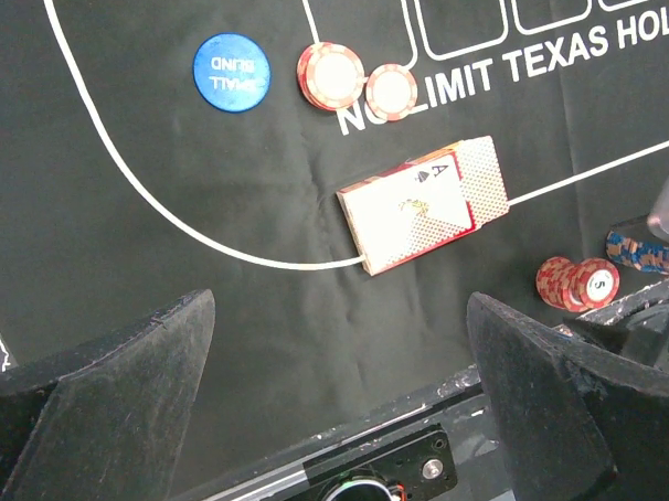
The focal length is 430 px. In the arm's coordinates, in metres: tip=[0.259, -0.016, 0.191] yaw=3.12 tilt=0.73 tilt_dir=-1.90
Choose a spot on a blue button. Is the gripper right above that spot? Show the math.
Blue button: pixel (232, 66)
Spot straight below the gripper: (276, 230)
Gap right in the picture ~ -0.028 m
Gap up in the picture ~ 0.111 m
Picture right, in the arm's axes = (cos(yaw), sin(yaw)) = (cos(3.12), sin(3.12)) = (-1.000, 0.022)
Picture up, in the arm's axes = (-sin(yaw), cos(yaw)) = (-0.022, -1.000)
Move = gap right * picture right + gap up * picture up = -0.028 * (-1.000, 0.022) + 0.111 * (-0.022, -1.000) = (0.026, -0.112) m
Goal = tip + move = (0.259, -0.016) + (0.026, -0.112) = (0.285, -0.128) m
Length of the move = sqrt(0.026**2 + (-0.112)**2) = 0.115 m
Lined up (within 0.02 m)? 0.115 >= 0.02, so no
